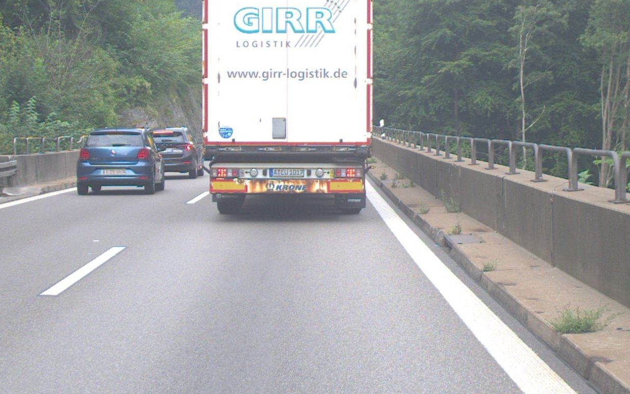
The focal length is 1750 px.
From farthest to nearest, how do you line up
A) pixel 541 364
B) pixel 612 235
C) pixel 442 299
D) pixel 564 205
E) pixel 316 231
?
pixel 316 231, pixel 564 205, pixel 442 299, pixel 612 235, pixel 541 364

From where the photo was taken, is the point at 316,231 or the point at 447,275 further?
the point at 316,231

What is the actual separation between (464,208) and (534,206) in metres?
7.37

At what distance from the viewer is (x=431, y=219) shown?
26178mm

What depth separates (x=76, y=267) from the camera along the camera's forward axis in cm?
1838

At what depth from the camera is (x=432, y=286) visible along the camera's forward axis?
16.5m

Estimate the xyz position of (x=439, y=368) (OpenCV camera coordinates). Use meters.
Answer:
(0.79, 1.08, 11.11)

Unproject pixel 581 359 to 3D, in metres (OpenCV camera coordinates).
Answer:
(1.68, 1.02, 11.12)

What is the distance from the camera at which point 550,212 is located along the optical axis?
1799cm

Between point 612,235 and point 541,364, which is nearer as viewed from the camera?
point 541,364

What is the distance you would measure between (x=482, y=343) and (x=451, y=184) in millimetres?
19279

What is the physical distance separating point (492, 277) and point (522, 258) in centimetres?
119

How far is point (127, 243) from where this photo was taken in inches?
860

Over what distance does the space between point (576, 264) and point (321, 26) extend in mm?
10232

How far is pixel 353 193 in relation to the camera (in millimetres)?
25811

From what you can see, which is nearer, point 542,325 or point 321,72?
point 542,325

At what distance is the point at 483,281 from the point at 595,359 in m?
6.27

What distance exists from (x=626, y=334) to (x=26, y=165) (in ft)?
91.0

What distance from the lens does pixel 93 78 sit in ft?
252

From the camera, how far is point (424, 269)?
1850 cm

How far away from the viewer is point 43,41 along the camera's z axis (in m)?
78.1

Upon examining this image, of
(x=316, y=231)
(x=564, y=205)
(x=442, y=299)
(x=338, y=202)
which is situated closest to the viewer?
(x=442, y=299)

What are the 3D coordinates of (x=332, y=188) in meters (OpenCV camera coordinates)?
(0.25, -0.13, 25.71)
